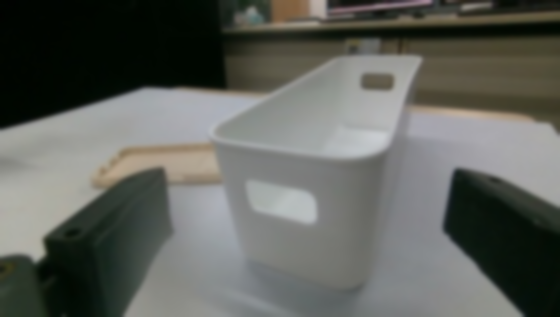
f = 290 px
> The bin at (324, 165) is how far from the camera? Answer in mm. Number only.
128
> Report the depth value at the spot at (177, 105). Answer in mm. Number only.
565
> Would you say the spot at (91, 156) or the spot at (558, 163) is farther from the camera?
spot at (91, 156)
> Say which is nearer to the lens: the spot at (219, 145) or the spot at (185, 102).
spot at (219, 145)
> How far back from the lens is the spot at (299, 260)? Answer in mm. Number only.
171
